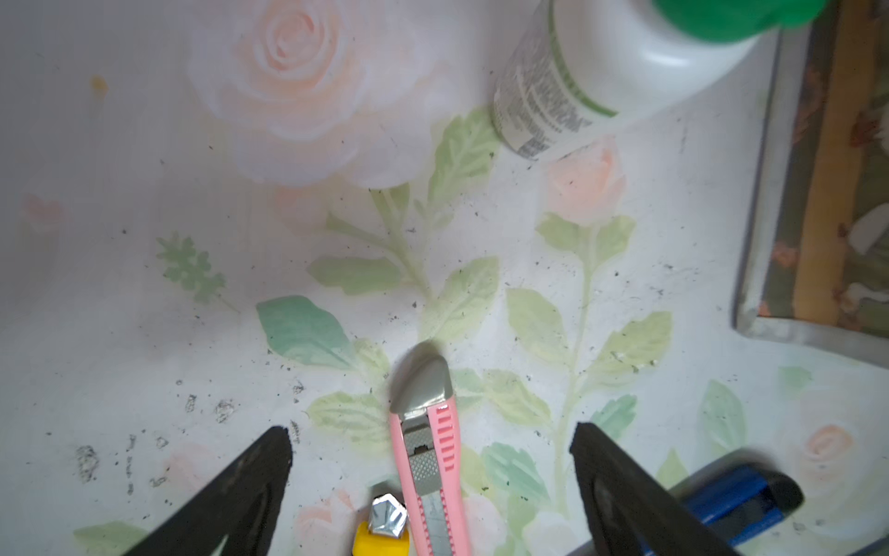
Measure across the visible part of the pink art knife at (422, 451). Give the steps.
Real size ≈ 3.3 cm
Opposite edges: (394, 455), (460, 447)
Size in the image = √((460 − 394)² + (455 − 447)²) = 66 px
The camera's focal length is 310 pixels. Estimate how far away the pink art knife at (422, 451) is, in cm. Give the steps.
Depth = focal length × real size ÷ size in the image = 310 × 3.3 ÷ 66 = 15.5 cm
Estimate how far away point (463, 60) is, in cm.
14.8
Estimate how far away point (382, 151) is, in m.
0.149
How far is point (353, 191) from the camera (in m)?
0.150
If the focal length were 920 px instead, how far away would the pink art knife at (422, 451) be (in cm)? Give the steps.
Depth = focal length × real size ÷ size in the image = 920 × 3.3 ÷ 66 = 46.0 cm
